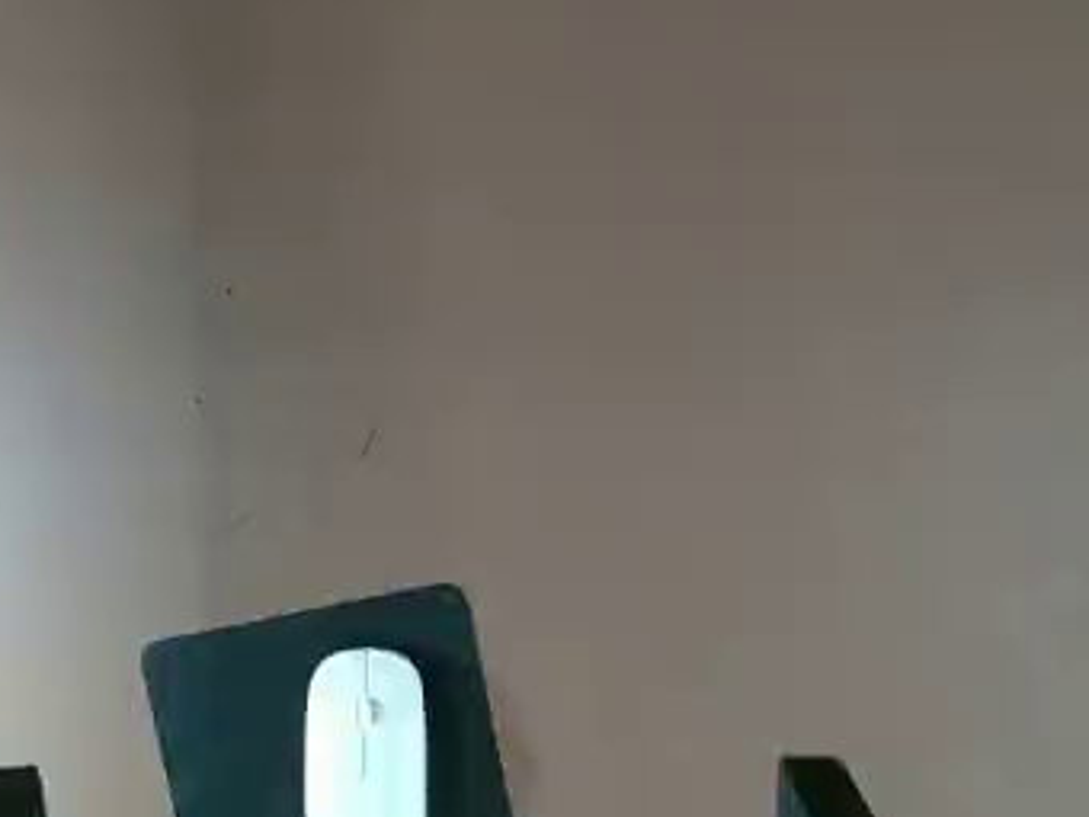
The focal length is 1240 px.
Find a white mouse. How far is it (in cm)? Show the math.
Location: (369, 728)
Opposite edges: (305, 764), (427, 764)
Size in the image = 427 − 305 = 122 px
Actual size ≈ 5.8 cm
Depth = focal length × actual size / size in the image = 1240 × 5.8 / 122 = 59.0 cm
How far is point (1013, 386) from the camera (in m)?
0.600
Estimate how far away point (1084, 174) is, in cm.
59.5
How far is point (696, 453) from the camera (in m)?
0.602
